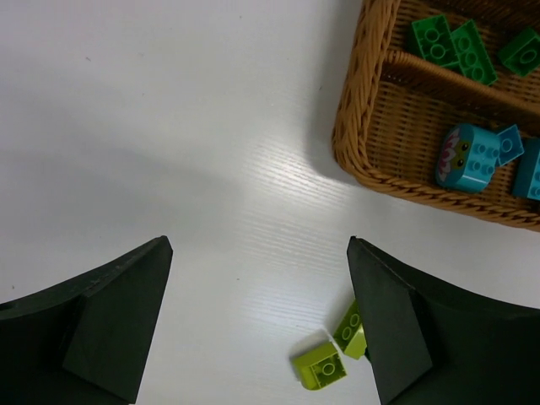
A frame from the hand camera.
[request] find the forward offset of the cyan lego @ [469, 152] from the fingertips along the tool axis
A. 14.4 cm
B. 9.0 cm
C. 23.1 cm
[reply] A.
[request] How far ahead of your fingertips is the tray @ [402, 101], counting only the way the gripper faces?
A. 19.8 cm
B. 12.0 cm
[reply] A.
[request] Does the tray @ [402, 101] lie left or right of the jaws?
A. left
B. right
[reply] B.
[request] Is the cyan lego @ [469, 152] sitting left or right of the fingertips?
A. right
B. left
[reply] A.
